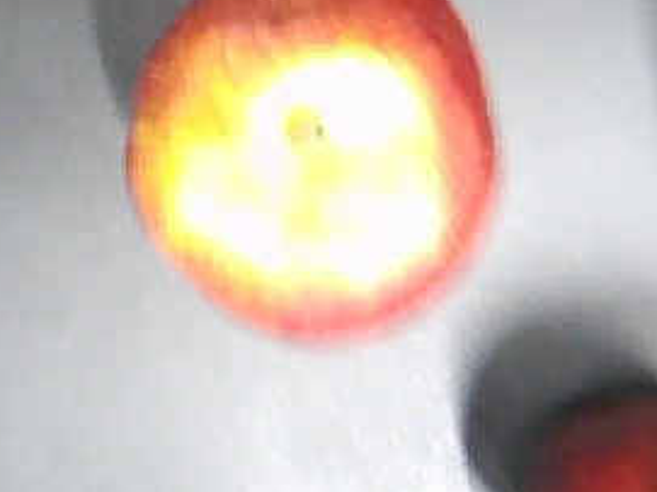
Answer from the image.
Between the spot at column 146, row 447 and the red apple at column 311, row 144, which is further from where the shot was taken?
the spot at column 146, row 447

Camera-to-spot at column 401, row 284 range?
20.3 cm

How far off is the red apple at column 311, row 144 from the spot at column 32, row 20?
10.5 cm

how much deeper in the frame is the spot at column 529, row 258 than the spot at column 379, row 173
8.4 cm

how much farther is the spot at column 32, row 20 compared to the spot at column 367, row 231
7.2 cm

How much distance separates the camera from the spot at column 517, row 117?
27.4 cm

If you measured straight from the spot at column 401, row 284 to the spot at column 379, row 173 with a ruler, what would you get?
2.0 cm

